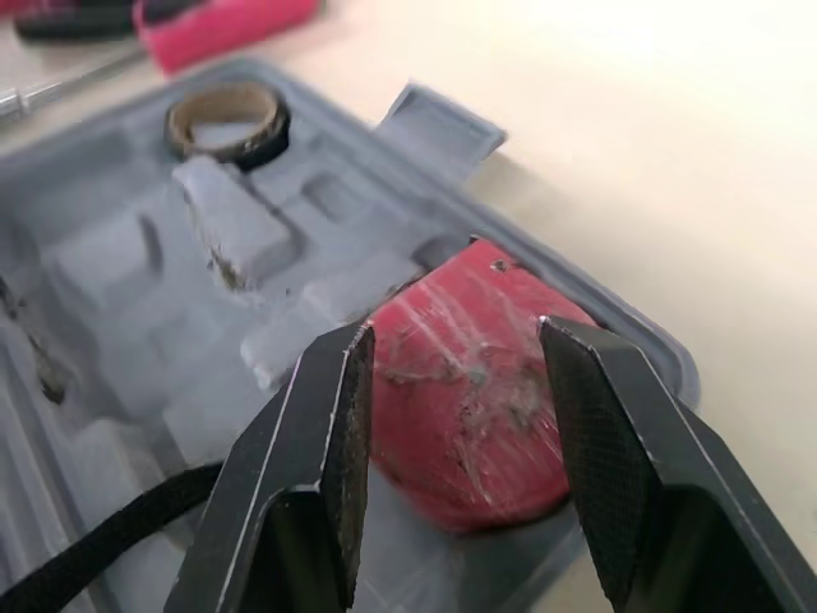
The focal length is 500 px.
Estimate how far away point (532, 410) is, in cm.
10.3
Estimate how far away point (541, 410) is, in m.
0.103
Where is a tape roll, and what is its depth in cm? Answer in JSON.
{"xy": [227, 119], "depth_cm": 19.1}
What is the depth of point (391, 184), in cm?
16.3
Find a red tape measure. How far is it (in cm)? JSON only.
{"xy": [465, 385], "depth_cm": 10.6}
